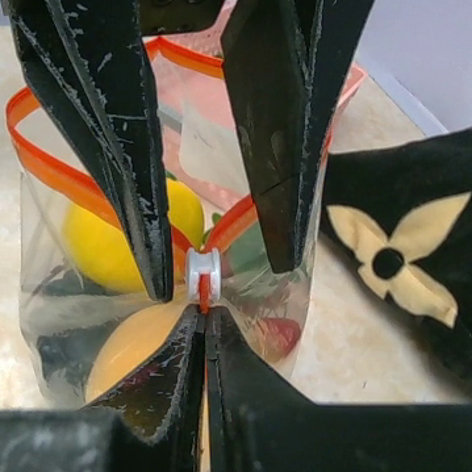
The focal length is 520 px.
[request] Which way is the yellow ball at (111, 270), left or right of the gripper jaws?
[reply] Left
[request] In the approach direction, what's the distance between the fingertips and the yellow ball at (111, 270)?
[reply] ~4 inches
